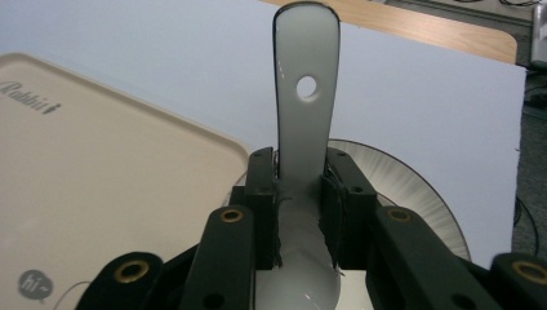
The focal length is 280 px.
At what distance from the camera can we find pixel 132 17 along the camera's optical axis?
1.341 feet

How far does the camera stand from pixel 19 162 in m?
0.28

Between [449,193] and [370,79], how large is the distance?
149mm

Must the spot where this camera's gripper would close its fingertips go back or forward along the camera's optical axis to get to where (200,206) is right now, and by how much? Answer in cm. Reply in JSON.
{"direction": "forward", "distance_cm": 13.7}

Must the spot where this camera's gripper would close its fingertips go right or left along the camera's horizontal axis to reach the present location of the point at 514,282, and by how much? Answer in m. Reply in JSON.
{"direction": "right", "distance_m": 0.037}

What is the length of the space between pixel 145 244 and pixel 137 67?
228mm

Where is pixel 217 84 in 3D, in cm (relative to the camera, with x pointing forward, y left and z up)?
(33.1, 6.6, 8.3)

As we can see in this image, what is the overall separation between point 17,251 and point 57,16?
0.36 meters

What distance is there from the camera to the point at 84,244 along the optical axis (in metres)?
0.23

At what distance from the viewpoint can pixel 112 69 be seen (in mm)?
352

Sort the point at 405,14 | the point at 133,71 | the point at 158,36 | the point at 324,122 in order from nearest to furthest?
the point at 324,122 → the point at 133,71 → the point at 158,36 → the point at 405,14

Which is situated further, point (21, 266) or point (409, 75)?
point (409, 75)

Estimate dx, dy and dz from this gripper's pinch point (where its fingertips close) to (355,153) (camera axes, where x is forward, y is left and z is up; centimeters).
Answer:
(13.1, -6.3, 0.8)

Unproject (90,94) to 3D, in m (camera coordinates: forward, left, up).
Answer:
(0.325, 0.212, 0.070)

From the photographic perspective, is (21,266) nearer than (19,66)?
Yes

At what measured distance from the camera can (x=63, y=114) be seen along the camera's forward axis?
31.1 centimetres

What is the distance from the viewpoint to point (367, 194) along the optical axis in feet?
0.24

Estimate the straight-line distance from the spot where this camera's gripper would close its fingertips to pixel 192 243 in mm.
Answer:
157

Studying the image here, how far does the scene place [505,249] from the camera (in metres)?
0.23

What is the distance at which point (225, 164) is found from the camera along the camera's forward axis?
0.27 metres

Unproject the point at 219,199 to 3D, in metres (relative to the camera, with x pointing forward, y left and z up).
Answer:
(0.252, 0.048, -0.040)

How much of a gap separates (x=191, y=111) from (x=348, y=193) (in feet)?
0.88

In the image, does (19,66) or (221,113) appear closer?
(221,113)

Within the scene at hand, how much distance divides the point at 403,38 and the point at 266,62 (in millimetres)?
178

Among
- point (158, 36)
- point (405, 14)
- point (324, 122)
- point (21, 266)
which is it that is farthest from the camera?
point (405, 14)

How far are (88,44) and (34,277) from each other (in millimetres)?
300

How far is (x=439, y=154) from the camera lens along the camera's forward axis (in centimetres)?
27.1
